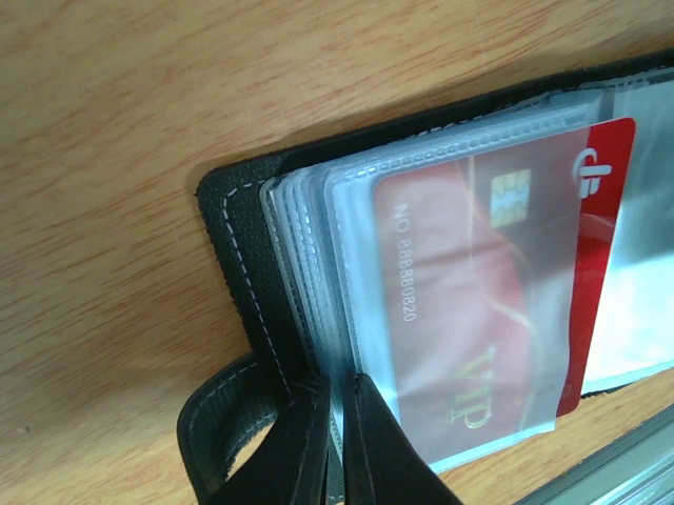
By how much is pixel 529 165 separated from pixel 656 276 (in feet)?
0.225

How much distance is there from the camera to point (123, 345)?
80 millimetres

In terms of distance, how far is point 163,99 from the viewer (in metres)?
0.064

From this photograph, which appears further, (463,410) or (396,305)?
(463,410)

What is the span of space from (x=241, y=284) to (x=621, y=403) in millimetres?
165

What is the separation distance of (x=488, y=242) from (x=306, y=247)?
0.119 ft

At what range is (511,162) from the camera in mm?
75

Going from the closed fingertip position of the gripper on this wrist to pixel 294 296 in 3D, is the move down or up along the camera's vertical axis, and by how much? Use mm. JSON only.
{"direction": "up", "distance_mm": 24}

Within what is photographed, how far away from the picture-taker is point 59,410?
0.266 feet

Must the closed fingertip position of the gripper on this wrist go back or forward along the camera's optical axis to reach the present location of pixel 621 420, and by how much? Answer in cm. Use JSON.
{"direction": "forward", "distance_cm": 7.3}

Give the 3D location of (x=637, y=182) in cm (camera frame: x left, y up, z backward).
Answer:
(-7.1, 1.6, -9.6)

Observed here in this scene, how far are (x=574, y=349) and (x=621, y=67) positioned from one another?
0.066 meters

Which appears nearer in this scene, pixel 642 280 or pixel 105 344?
pixel 105 344

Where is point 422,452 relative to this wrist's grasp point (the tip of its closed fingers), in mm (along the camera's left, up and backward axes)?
(-23, -20, -14)

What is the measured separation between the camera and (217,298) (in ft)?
0.269

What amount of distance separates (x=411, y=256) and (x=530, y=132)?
0.031 meters

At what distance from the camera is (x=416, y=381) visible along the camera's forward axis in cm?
9.6

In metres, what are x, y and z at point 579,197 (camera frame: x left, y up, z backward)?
(-0.049, 0.010, -0.081)

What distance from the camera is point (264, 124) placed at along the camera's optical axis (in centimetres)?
7.1

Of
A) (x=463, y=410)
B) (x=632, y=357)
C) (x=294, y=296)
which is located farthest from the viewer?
(x=632, y=357)

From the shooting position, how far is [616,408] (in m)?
0.162

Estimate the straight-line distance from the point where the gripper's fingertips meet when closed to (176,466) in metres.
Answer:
0.042

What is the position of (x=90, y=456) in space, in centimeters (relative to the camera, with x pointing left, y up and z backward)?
(5.3, -4.5, -8.8)

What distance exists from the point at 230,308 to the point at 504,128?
0.063 meters

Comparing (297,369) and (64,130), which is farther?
(297,369)

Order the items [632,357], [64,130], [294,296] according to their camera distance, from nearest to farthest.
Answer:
[64,130]
[294,296]
[632,357]

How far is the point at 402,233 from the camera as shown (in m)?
0.077
